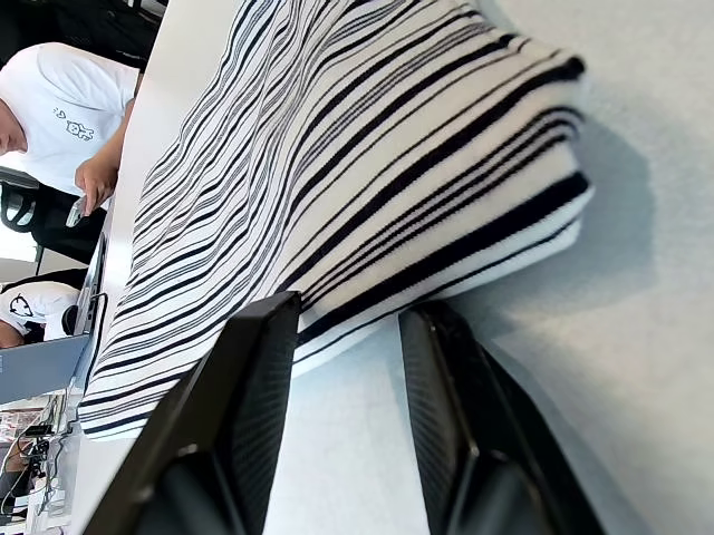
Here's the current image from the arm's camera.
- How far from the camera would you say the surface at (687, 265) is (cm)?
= 6.5
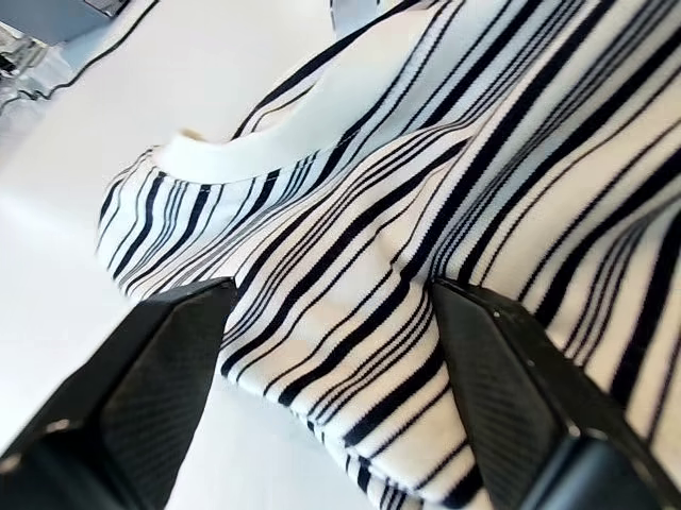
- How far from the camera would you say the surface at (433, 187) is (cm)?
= 10.0
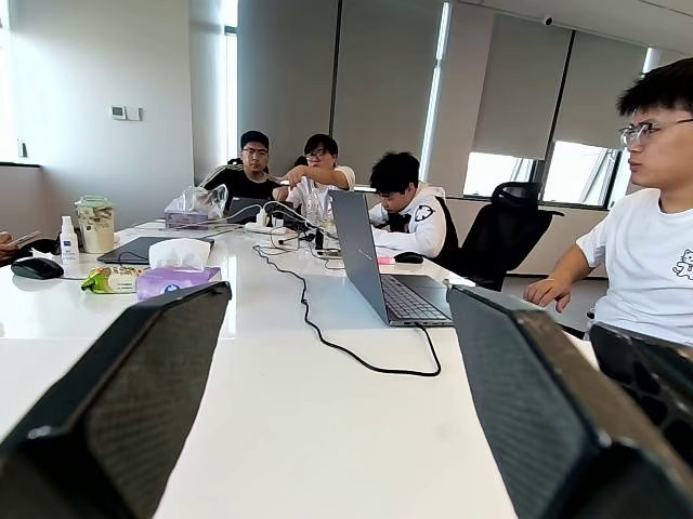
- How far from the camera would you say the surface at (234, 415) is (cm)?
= 32.7
